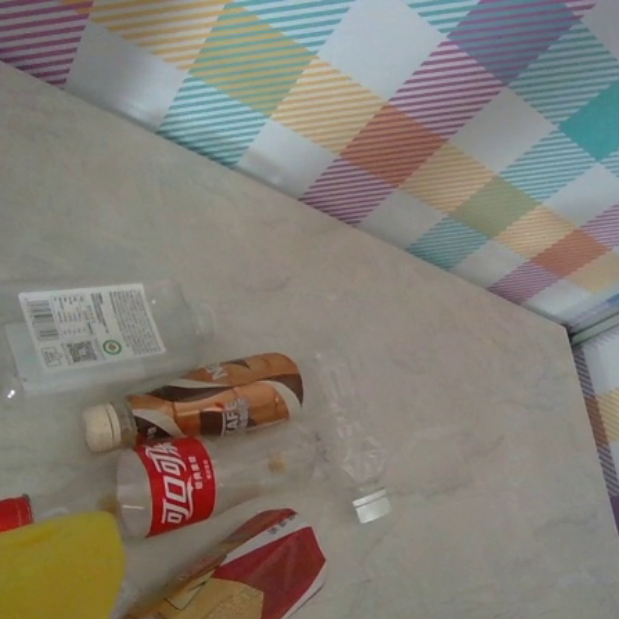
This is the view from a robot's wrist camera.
If you read the image row by row starting at the top edge, which of the white label seen at (x=85, y=327) or the cream cap seen at (x=101, y=428) comes up first? the white label
If this photo were printed across a two-page spread, which page would the red-labelled bottle seen at (x=180, y=483) be on, left or right? left
If a strip of tape covers one side edge of the picture far enough to hide the white label seen at (x=85, y=327) but not the red-labelled bottle seen at (x=180, y=483), which edge is it on: left or right? left
Sweeping the cream cap seen at (x=101, y=428) away from the white cap seen at (x=371, y=506) means moving it which way in the image, right or left? left
In a mirror-image copy of this picture, where would the cream cap seen at (x=101, y=428) be relative to the red-and-tan crushed bottle seen at (x=225, y=596): left or right? right
Which of the red-and-tan crushed bottle seen at (x=225, y=596) or the white cap seen at (x=371, y=506) could be slid left, as the camera sees it, without getting any closer to the other? the red-and-tan crushed bottle
